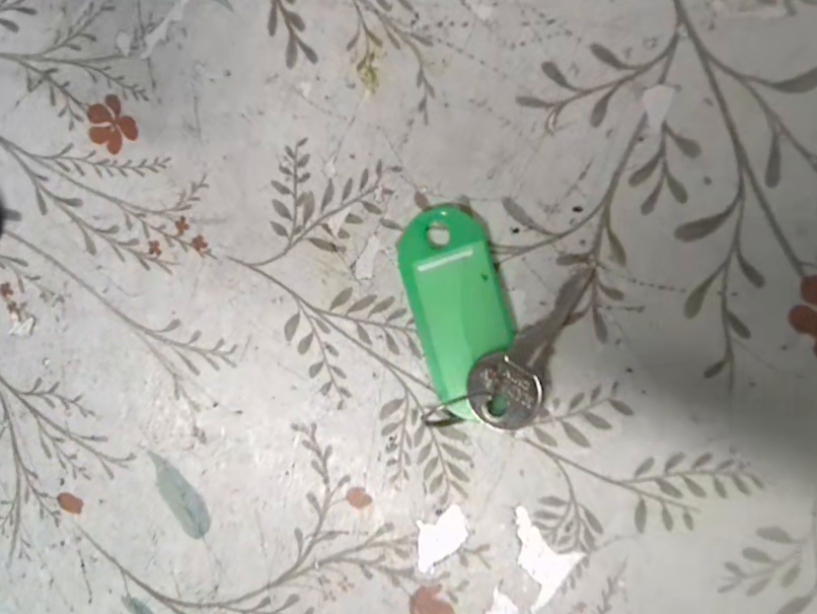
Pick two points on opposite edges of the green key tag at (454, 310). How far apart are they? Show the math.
Real span: about 2.3 cm
Edge pixels: (414, 323), (505, 296)
Span in the image = sqrt((505 - 414)^2 + (323 - 296)^2) = 95 px
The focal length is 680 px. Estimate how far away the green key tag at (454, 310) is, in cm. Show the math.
Depth = focal length * real span / span in the image = 680 * 2.3 / 95 = 16.5 cm
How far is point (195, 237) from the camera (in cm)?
17.7
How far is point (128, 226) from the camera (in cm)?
18.1
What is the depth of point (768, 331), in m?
0.15
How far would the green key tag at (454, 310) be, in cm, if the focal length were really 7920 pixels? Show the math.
Depth = focal length * real span / span in the image = 7920 * 2.3 / 95 = 191.7 cm
